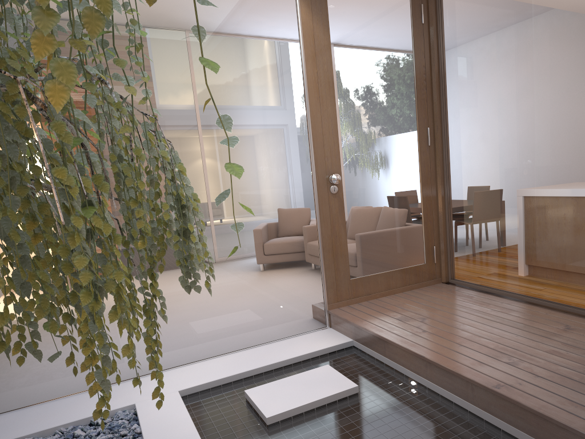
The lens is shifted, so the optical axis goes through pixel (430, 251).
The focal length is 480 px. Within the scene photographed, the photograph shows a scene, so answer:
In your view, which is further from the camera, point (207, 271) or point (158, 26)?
point (158, 26)

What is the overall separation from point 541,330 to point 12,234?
2598 millimetres

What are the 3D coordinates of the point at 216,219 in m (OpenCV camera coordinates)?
(-1.37, -0.21, 3.10)

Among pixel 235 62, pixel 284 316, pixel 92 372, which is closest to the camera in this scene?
pixel 92 372

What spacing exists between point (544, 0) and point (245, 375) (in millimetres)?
2942

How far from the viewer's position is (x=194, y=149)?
299cm

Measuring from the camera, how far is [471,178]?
12.5 feet

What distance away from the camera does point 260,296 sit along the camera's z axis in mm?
3323

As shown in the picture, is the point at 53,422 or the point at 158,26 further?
the point at 158,26

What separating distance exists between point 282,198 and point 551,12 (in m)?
2.11

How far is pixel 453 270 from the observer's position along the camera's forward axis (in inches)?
164

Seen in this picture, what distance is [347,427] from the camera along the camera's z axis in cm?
229

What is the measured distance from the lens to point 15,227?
26.3 inches

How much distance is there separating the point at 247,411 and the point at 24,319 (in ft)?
6.44

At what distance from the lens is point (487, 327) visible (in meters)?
2.99

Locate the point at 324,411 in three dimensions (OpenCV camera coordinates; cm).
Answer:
(-51, 82, 246)

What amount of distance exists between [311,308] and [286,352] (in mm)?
437

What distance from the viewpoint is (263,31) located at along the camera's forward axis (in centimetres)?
314

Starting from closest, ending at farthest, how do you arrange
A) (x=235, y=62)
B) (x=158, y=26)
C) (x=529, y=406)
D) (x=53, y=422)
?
(x=529, y=406)
(x=53, y=422)
(x=158, y=26)
(x=235, y=62)

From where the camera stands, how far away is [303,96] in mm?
3347

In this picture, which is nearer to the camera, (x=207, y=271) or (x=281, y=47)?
(x=207, y=271)

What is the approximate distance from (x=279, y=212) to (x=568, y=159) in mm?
1965

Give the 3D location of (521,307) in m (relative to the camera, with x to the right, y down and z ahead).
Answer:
(0.66, 0.39, 3.35)
